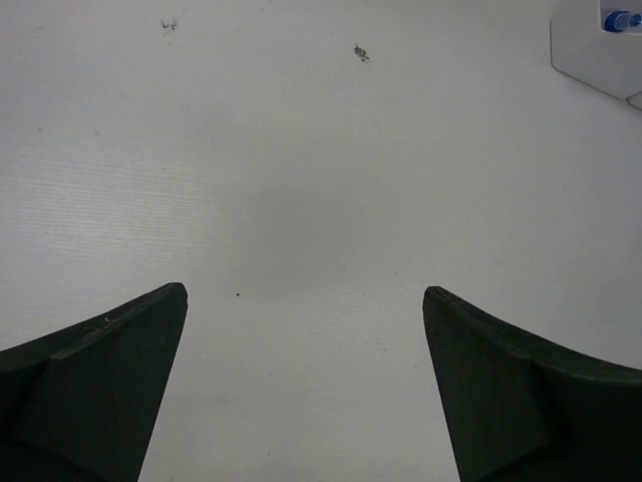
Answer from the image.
<question>Please report the distance between the lens and point 275,182. Give it in millimeters. No need to be exact.</question>
<answer>approximately 359 millimeters</answer>
<question>Could you tell me how far apart point 275,182 and point 284,377 really are? Give it in millimeters. No need to be exact.</question>
<answer>approximately 170 millimeters</answer>
<question>does point 624,349 sit closer to the lens than point 284,377 does
(Y/N)</question>
<answer>N</answer>
<question>Which is the far one, point 225,275 or point 506,308?</question>
<answer>point 506,308</answer>
<question>I want to know how far point 126,39 is from the camera. Give it in millimeters. No need to be exact.</question>
<answer>approximately 342 millimeters</answer>
<question>Find the depth of point 294,197. Give it in millimeters. No need to be exact.</question>
<answer>approximately 362 millimeters</answer>
